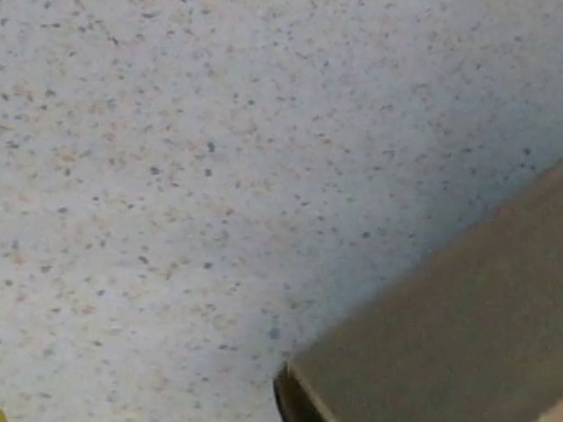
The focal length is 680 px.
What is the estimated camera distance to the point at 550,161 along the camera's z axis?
1.161 ft

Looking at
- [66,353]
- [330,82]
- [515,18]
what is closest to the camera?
[66,353]

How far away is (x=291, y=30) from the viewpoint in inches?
12.82

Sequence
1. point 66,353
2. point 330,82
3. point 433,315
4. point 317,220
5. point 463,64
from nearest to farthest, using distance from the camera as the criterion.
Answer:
point 433,315 < point 66,353 < point 317,220 < point 330,82 < point 463,64

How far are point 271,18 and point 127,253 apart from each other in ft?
0.437

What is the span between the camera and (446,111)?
0.341 meters

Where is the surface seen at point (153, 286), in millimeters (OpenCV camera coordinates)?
(-50, 30, 271)

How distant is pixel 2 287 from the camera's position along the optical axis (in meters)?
0.254

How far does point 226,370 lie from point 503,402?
0.153 m

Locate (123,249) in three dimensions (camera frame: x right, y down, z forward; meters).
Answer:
(-0.062, 0.015, 0.272)

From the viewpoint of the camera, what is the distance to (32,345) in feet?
0.826

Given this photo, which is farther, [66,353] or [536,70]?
[536,70]

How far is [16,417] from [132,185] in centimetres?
9.6

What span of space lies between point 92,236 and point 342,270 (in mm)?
105

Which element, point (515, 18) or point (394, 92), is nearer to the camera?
point (394, 92)

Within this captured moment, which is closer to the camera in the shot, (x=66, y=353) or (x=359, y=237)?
(x=66, y=353)

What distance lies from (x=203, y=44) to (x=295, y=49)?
0.044m

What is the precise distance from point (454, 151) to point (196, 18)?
0.462 ft

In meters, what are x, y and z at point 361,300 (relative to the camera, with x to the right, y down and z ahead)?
(0.035, 0.039, 0.297)

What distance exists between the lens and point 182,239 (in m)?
0.280

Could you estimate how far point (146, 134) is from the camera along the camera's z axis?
0.288 metres

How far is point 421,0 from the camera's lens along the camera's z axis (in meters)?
0.357

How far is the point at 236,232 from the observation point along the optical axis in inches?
11.33
